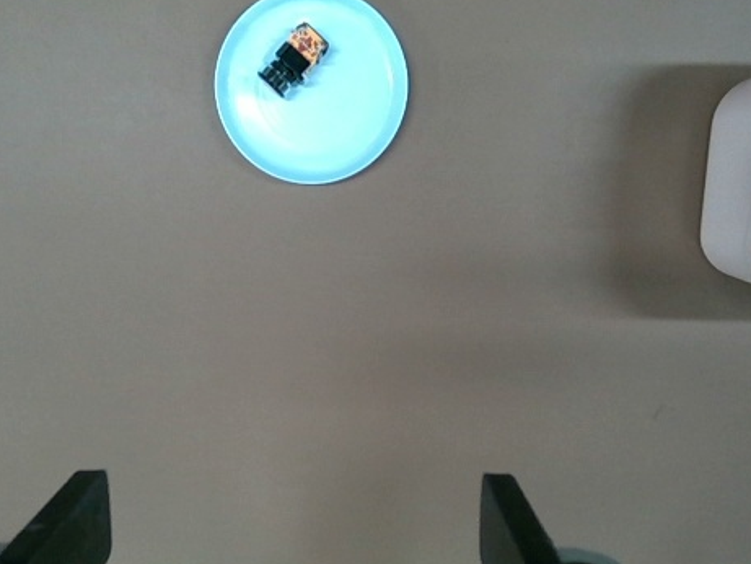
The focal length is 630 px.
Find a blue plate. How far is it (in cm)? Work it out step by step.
Location: (334, 123)
Edges: (215, 84), (408, 84)
Span in pixels = 408 - 215 = 193 px
Actual span ≈ 18.5 cm
Depth = focal length · actual span / span in pixels = 630 · 18.5 / 193 = 60.4 cm
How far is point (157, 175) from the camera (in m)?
0.635
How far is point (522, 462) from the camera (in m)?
0.685
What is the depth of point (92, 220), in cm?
64.2
